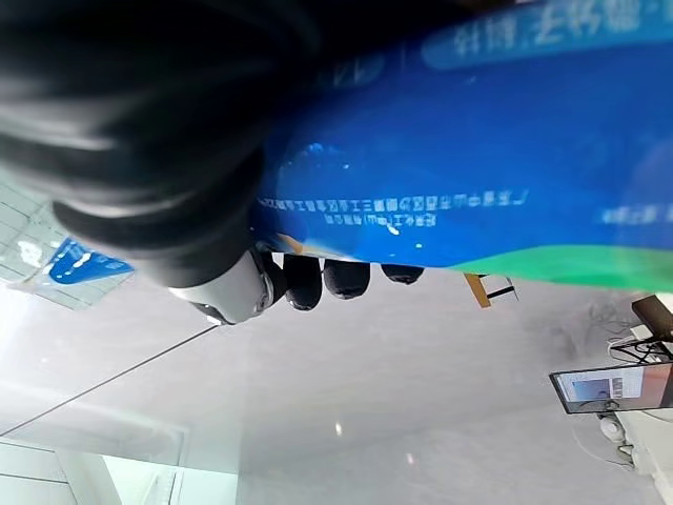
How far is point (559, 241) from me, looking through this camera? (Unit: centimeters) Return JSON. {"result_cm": 6.3}
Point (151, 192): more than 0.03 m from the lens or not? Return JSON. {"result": true}
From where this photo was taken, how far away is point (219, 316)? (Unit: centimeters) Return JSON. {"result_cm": 10.9}
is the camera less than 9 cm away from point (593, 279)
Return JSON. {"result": true}
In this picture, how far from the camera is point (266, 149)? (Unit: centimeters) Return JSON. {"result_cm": 8.3}
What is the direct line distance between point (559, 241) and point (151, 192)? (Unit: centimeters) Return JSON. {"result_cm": 7.8}
